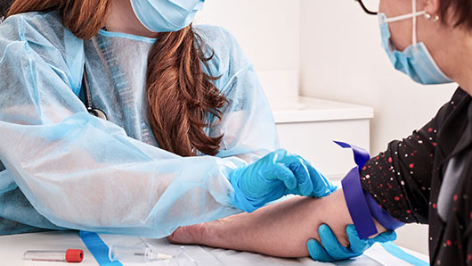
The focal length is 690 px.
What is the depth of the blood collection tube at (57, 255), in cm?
107.6
